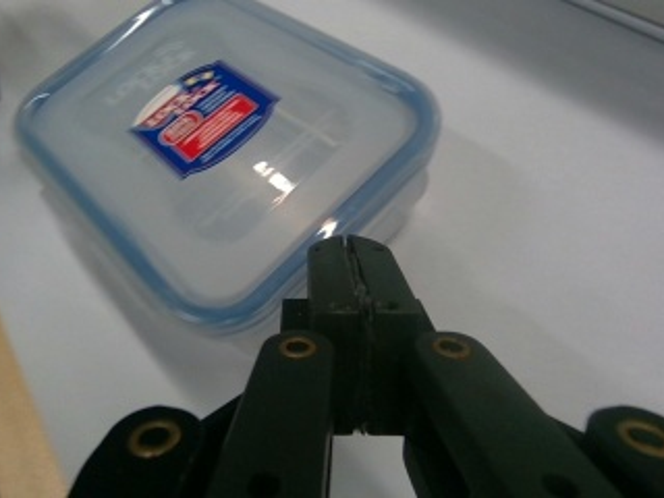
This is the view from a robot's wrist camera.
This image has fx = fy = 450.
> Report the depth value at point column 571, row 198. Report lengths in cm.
16.1 centimeters.
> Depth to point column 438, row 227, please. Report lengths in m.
0.163 meters.
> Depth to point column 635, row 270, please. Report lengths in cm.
14.6 centimeters.
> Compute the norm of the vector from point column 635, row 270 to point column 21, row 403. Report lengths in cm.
21.1 centimeters.
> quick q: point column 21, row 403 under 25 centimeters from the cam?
Yep.
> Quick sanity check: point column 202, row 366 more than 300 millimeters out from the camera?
Nope.
